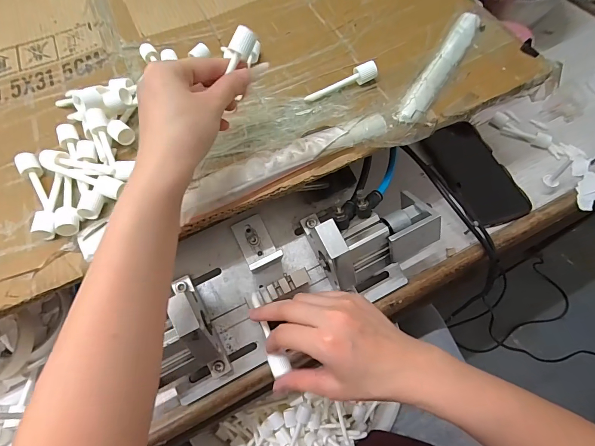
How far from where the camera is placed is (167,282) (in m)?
0.245

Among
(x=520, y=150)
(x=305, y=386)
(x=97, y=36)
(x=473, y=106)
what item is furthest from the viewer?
(x=520, y=150)

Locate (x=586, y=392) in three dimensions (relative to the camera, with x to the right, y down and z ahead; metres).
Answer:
(0.855, 0.502, 1.016)

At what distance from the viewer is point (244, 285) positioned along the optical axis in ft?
1.264

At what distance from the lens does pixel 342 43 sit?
1.361 feet

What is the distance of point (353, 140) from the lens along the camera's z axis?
33.1cm

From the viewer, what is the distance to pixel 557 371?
3.473 feet

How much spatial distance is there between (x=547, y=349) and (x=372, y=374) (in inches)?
45.59

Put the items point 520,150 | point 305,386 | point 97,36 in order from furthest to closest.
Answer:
point 520,150 → point 97,36 → point 305,386

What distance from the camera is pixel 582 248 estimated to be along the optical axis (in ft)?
4.600

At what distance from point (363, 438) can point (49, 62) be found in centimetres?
63.9

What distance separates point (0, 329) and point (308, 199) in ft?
1.228

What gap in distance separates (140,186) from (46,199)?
7.15 inches

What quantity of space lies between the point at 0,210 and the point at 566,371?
1.401 metres

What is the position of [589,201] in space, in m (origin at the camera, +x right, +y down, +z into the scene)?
(0.380, -0.028, 0.447)

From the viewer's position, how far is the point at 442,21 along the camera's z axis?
41.0cm

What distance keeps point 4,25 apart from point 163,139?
0.447m

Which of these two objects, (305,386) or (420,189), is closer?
(305,386)

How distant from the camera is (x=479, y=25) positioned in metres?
0.394

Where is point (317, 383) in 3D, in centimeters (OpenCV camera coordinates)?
(1.7, 13.1, 27.8)

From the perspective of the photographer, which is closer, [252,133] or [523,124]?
[252,133]

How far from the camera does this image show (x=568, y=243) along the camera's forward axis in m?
1.446

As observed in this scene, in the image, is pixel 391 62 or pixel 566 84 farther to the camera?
pixel 566 84
